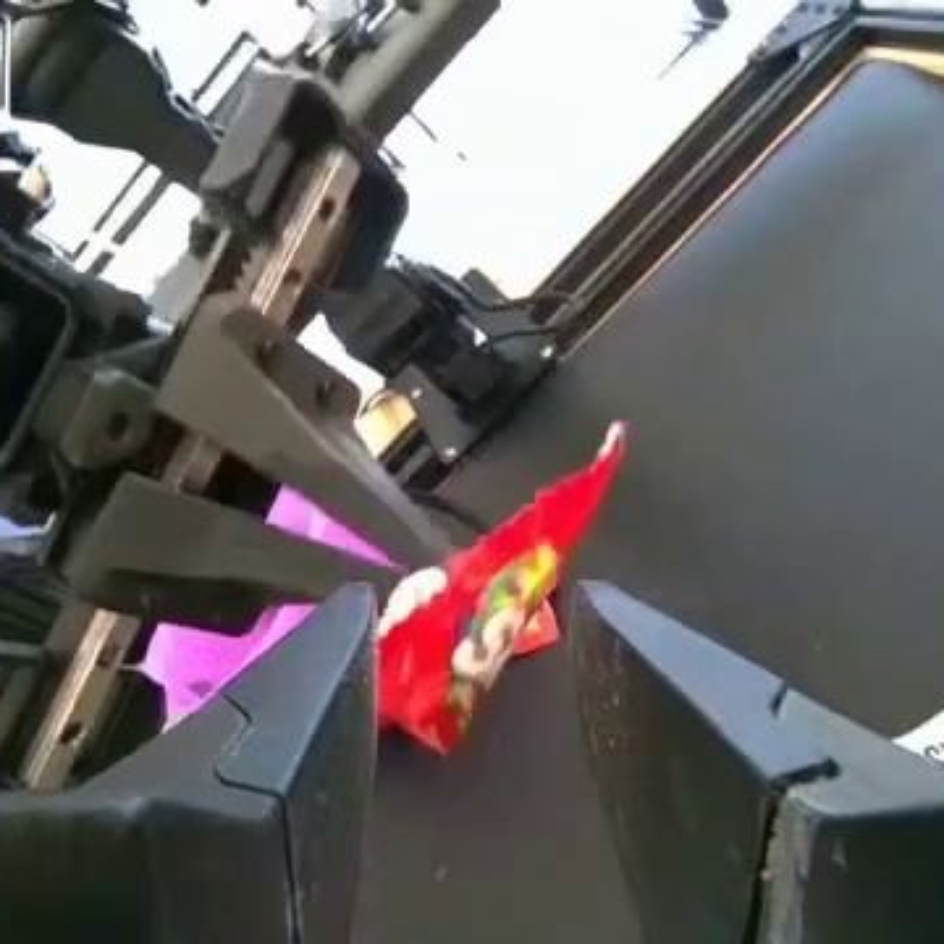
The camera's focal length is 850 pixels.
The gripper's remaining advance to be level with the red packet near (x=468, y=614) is 0.036 m.
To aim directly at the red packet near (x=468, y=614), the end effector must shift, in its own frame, down.
